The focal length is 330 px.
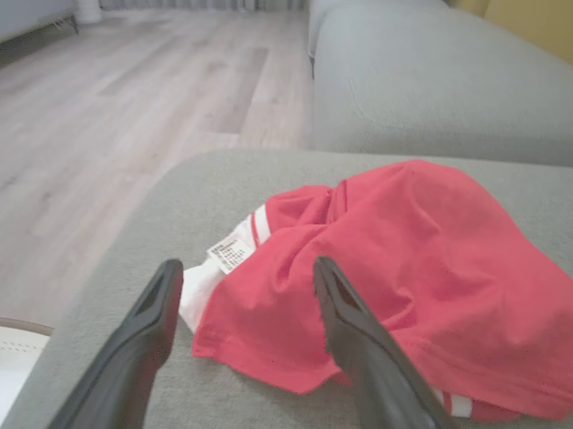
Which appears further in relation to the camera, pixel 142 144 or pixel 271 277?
pixel 142 144

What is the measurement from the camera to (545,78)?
678mm

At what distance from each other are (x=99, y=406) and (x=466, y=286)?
0.17 m

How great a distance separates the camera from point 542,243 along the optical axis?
28.2cm

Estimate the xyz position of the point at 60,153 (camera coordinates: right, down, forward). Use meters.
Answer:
(-0.770, -0.214, 1.070)

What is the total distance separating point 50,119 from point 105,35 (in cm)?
145.9

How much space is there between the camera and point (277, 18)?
2.92m

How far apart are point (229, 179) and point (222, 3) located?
3.49 metres

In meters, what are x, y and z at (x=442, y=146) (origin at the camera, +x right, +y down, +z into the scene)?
(0.241, -0.105, 0.555)

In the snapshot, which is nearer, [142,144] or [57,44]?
[142,144]

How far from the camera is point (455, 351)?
152mm

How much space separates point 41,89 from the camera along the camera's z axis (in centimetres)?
152.2

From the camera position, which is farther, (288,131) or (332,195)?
(288,131)

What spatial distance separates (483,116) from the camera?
22.40 inches

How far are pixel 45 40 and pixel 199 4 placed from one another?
4.949 feet

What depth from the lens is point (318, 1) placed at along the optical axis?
5.669ft

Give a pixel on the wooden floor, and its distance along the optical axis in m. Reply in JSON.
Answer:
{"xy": [14, 136], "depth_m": 1.150}

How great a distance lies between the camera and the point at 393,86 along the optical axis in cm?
63.4
